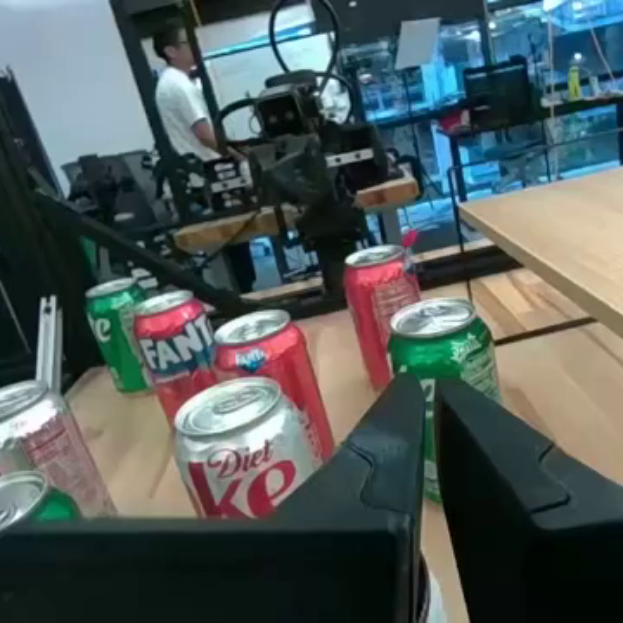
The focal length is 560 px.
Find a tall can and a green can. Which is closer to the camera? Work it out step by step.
Tall can: at (246, 459), depth ≈ 26.7 cm
Green can: at (116, 295), depth ≈ 62.0 cm
Depths: 26.7 < 62.0
Closer: tall can
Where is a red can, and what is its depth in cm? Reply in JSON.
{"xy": [381, 284], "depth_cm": 48.2}
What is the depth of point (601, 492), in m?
0.063
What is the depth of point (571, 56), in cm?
401.1
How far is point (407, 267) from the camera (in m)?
0.495
